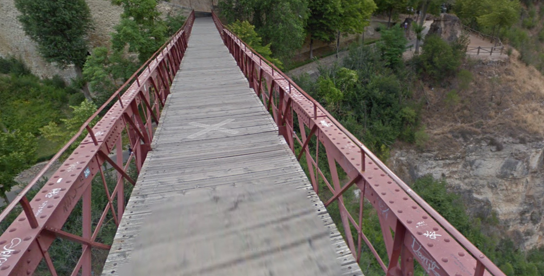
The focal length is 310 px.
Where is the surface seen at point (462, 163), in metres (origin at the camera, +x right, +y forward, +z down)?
(12.15, 19.85, 1.66)

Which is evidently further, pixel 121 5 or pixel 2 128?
pixel 121 5

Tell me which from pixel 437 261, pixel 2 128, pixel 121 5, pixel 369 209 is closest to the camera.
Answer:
pixel 437 261

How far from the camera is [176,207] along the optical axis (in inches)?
140

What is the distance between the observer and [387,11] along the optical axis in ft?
119

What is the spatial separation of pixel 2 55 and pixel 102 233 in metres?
22.9

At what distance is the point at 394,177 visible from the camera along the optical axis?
8.17 feet

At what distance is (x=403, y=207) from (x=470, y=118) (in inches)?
858

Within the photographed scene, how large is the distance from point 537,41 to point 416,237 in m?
40.5

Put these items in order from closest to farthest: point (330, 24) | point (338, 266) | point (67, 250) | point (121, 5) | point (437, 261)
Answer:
point (437, 261), point (338, 266), point (67, 250), point (121, 5), point (330, 24)

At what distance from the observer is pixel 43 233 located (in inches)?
93.2

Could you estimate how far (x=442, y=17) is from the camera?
25.3m

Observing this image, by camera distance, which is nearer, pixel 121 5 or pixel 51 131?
pixel 51 131

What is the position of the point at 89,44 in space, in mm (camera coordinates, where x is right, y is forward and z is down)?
(-14297, 24074, -7320)

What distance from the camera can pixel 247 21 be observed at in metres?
18.4

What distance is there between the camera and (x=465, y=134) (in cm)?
1997

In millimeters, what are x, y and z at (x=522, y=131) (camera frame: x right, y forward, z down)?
(15205, 18938, -391)

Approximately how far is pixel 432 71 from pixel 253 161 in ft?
72.1

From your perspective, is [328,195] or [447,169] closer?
[328,195]

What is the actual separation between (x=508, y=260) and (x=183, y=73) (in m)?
19.9

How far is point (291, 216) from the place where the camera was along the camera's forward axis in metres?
3.21

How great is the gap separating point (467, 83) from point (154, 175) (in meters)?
23.6

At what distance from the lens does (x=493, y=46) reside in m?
25.2
